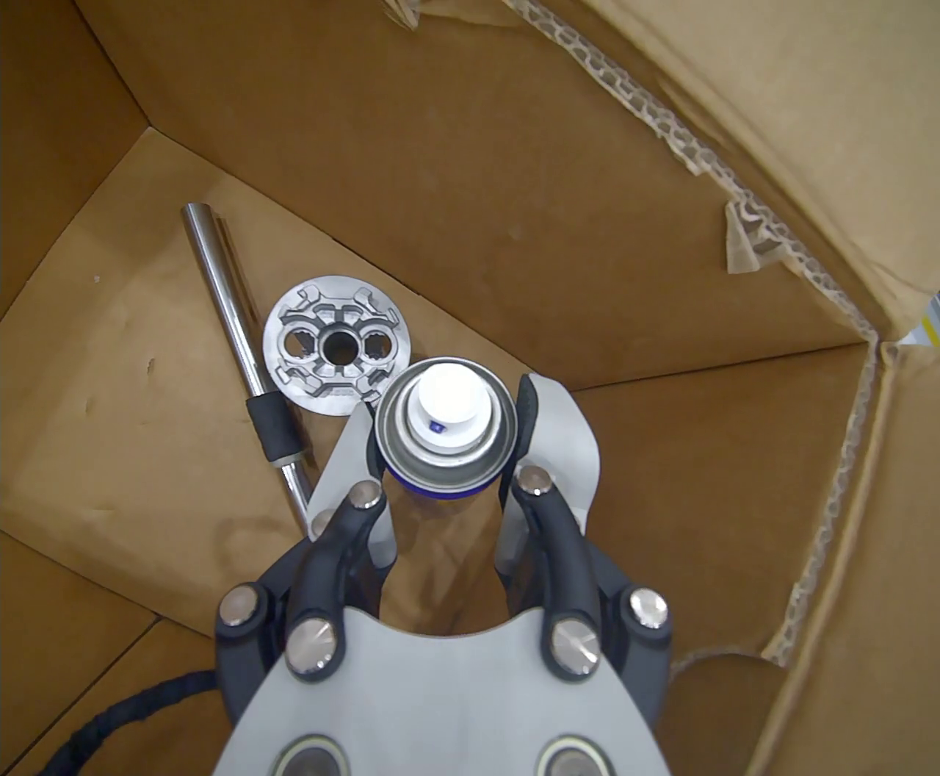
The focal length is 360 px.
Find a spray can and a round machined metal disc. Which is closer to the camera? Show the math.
Spray can: at (445, 419), depth ≈ 8.8 cm
Round machined metal disc: at (334, 343), depth ≈ 15.1 cm
Depths: 8.8 < 15.1
Answer: spray can
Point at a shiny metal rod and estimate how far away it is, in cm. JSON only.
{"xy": [220, 273], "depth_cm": 17.4}
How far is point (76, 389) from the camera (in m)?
0.168
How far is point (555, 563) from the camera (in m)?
0.069
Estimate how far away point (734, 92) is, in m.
0.062
